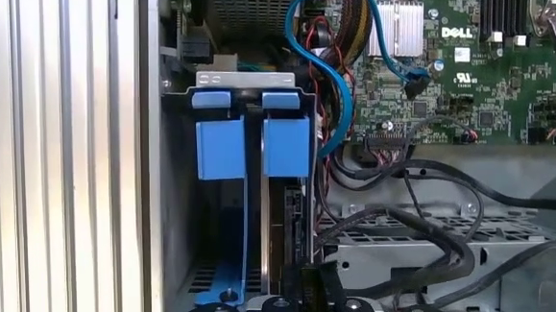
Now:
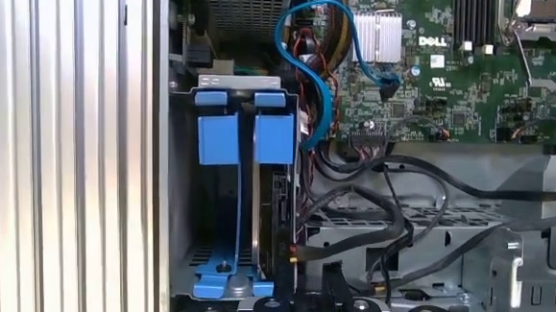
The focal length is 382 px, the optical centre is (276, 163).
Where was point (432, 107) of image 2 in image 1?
[457, 105]
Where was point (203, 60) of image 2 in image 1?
[201, 55]
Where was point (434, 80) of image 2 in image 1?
[459, 75]
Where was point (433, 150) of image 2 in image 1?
[457, 153]
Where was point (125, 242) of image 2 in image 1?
[119, 259]
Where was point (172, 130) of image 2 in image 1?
[165, 138]
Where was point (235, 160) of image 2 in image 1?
[241, 174]
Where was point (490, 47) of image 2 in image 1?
[522, 38]
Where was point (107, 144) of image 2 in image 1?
[97, 151]
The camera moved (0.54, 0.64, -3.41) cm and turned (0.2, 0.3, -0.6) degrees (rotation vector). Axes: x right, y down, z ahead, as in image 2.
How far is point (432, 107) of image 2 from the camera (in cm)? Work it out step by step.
In image 1: (457, 105)
Lens distortion: small
Without the rotation = (457, 105) rotated by (-0.2, -0.3, 0.6) degrees = (455, 108)
Disparity in x = 455 - 432 = 23 px
Pixels from centre = 455 - 276 = 179 px
Depth = (focal length * move right - pixels from centre * move ahead) / disparity = (382 * 0.54 - 179 * (-3.41)) / 23 = (206.28 - (-610.39)) / 23 = 816.67 / 23 = 35.5 cm
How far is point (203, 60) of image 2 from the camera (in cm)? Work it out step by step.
In image 1: (201, 55)
Lens distortion: small
Without the rotation = (201, 55) rotated by (-0.2, -0.3, 0.6) degrees = (200, 56)
Disparity in y = 56 - 60 = -4 px, too small to triangulate
Estimated depth ≈ 21.9 cm
